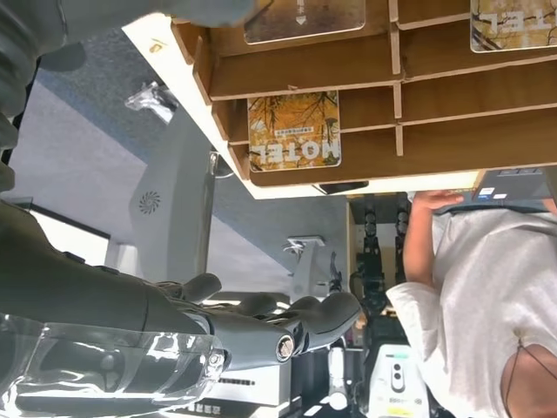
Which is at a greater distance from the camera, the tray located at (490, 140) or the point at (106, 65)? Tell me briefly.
The point at (106, 65) is more distant.
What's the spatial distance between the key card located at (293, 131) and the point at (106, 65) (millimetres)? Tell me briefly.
Straight line: 1475 mm.
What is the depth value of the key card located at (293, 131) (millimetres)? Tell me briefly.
221 mm.
